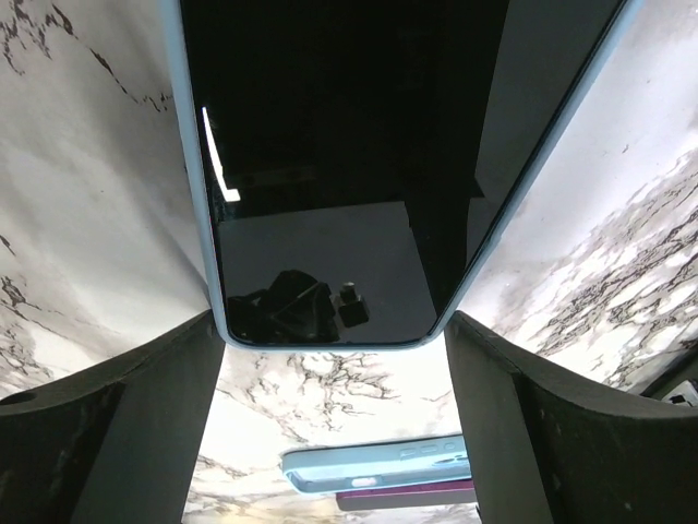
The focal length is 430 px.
lateral move to align with the purple phone at (x=459, y=491) = right 11 cm
fingertips to the light blue phone case at (x=188, y=104) = 9 cm
